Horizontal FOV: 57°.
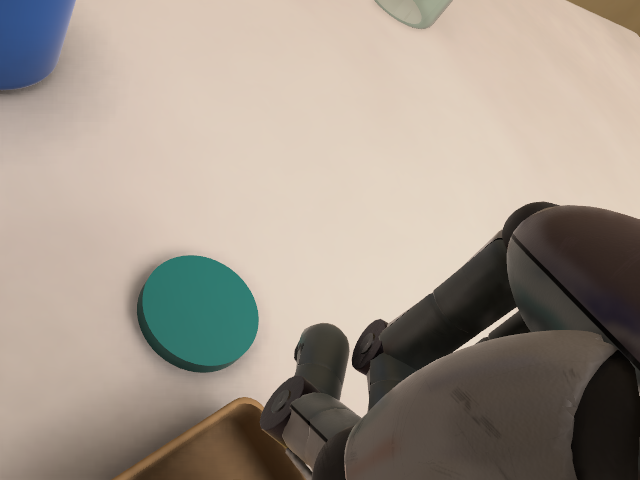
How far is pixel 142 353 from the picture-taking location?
9.83 inches

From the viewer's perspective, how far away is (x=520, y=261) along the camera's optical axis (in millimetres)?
111

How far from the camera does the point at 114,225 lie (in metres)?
0.277

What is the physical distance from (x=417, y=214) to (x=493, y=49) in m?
0.347

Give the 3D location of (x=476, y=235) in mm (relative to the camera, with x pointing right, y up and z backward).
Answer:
(117, 3, -437)

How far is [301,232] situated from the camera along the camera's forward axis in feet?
1.118

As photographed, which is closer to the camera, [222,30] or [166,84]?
[166,84]

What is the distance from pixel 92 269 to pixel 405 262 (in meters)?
0.194

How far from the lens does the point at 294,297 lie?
311 mm

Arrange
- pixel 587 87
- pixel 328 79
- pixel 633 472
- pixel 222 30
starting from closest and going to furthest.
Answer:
pixel 633 472 → pixel 222 30 → pixel 328 79 → pixel 587 87

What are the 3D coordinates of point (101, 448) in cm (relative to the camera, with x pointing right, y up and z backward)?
(-8.2, -7.9, -22.1)

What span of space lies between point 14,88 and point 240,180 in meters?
0.122

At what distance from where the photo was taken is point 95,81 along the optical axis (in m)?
0.320

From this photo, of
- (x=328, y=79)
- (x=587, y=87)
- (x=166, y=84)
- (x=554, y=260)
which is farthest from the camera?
(x=587, y=87)

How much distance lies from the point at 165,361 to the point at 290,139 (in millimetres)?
181

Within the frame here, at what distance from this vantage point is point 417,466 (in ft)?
0.297

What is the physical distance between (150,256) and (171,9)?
0.198 m

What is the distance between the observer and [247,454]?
0.246 m

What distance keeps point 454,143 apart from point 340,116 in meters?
0.121

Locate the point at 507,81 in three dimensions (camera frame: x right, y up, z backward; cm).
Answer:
(20.3, 17.2, -63.5)

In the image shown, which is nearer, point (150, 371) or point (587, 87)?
point (150, 371)

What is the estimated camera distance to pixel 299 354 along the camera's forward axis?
17.0 cm
